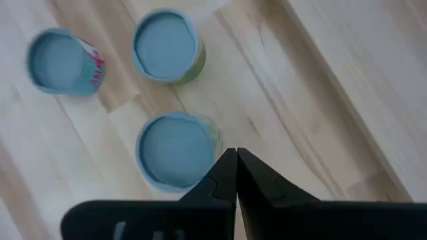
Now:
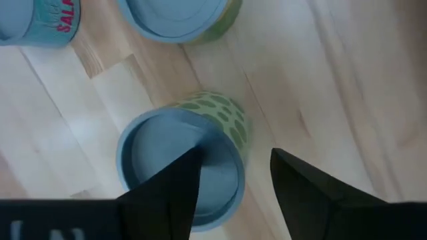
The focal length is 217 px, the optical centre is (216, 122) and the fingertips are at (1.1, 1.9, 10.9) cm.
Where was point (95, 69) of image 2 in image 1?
[111, 107]
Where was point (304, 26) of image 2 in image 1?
[245, 72]
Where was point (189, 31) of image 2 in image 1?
[176, 74]
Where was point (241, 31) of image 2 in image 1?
[208, 75]
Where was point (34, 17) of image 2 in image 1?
[80, 75]
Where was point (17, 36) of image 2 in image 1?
[67, 87]
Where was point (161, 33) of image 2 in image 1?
[158, 75]
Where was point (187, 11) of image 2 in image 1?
[174, 64]
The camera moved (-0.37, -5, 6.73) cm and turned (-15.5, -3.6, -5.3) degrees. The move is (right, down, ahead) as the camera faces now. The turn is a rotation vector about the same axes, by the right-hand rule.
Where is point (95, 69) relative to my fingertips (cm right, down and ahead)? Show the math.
Same point in image 1: (111, 107)
Lens distortion: small
With the camera's turn undone = (111, 107) rotated by (15.5, 3.6, 5.3) degrees = (126, 37)
Parallax in y = 37 - 69 = -32 px
Pixels from centre = 37 - 122 = -85 px
Depth = (focal length * move down - pixels from centre * move ahead) / parallax = (217 * (-5) - (-85) * 6.73) / (-32) = (-1085 - (-572.05)) / (-32) = -512.95 / (-32) = 16.0 cm
Right of the camera = (x - centre x) * depth / focal length = (95 - 216) * 16.0 / 217 = -8.9 cm
Down from the camera = (y - centre y) * depth / focal length = (69 - 122) * 16.0 / 217 = -3.9 cm
Offset = (right, down, depth) - fingertips = (-8.9, -3.9, 16.0) - (1.1, 1.9, 10.9) = (-10.0, -5.8, 5.1) cm
Would closing now pinch that exact spot? no
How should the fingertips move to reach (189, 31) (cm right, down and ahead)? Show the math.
Same point in image 1: (176, 74)
Lens distortion: small
With the camera's turn undone = (176, 74) rotated by (15.5, 3.6, 5.3) degrees = (194, 4)
Parallax in y = 4 - 31 = -27 px
Pixels from centre = 4 - 122 = -118 px
Depth = (focal length * move down - pixels from centre * move ahead) / parallax = (217 * (-5) - (-118) * 6.73) / (-27) = (-1085 - (-794.14)) / (-27) = -290.86 / (-27) = 10.8 cm
Right of the camera = (x - centre x) * depth / focal length = (189 - 216) * 10.8 / 217 = -1.3 cm
Down from the camera = (y - centre y) * depth / focal length = (31 - 122) * 10.8 / 217 = -4.5 cm
Offset = (right, down, depth) - fingertips = (-1.3, -4.5, 10.8) - (1.1, 1.9, 10.9) = (-2.4, -6.4, -0.1) cm
Would closing now pinch that exact spot? no
